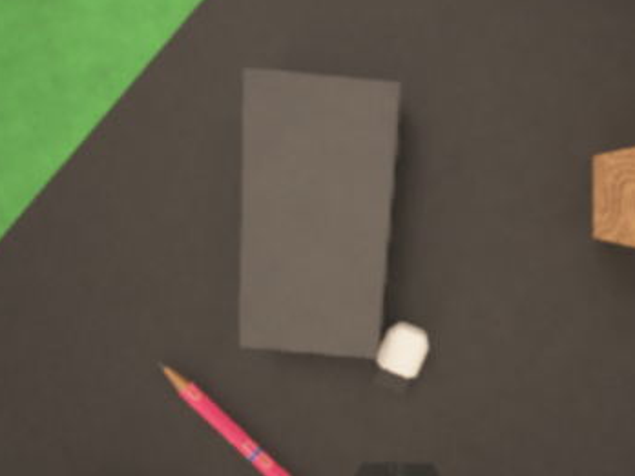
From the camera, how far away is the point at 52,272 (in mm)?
262

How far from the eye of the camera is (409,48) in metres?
0.21

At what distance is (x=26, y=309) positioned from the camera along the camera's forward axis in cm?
26.8

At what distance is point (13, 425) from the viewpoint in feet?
0.91

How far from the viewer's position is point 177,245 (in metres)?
0.25

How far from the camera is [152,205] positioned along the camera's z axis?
0.812 ft

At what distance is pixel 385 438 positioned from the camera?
0.23m

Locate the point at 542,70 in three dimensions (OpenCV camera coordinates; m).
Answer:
(0.111, -0.081, 0.202)

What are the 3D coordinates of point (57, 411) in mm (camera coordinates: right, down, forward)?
(-145, 103, 272)

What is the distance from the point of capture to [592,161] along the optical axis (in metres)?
0.20

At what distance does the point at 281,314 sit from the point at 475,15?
169mm
